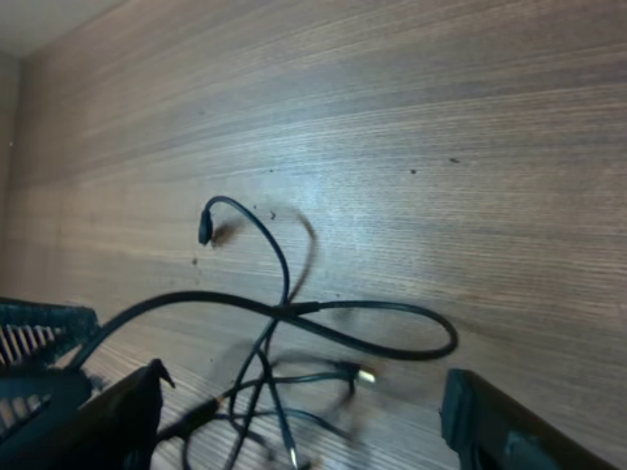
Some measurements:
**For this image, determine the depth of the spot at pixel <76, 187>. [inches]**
about 26.8 in

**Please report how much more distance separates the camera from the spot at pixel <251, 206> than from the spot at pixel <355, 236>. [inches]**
about 3.0 in

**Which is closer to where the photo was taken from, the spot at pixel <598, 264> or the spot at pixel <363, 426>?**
the spot at pixel <598, 264>

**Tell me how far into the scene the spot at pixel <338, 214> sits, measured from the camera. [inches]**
about 14.8 in

